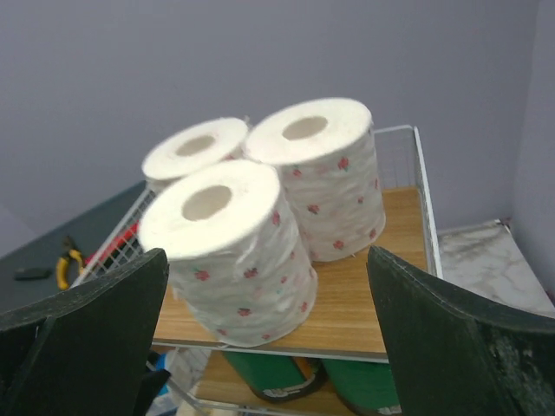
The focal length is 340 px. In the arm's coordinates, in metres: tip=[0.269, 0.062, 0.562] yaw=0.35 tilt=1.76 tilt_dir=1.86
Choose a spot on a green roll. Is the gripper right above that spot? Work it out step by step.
Green roll: at (280, 379)
Spot straight below the gripper: (287, 298)
Gap right in the picture ≈ -0.072 m
Gap up in the picture ≈ 0.066 m (measured parallel to the ground, though from here the point appears below the landing spot)
Picture right, in the arm's axes = (cos(yaw), sin(yaw)) = (cos(0.35), sin(0.35)) = (0.939, 0.343)
Picture up, in the arm's axes = (-sin(yaw), cos(yaw)) = (-0.343, 0.939)
Move = gap right × picture right + gap up × picture up = -0.072 × (0.939, 0.343) + 0.066 × (-0.343, 0.939) = (-0.090, 0.037) m
Goal = tip + move = (0.269, 0.062) + (-0.090, 0.037) = (0.179, 0.099) m
Distance to move = √((-0.090)² + 0.037²) = 0.097 m
Lined up (within 0.02 m)? 0.097 ≥ 0.02, so no
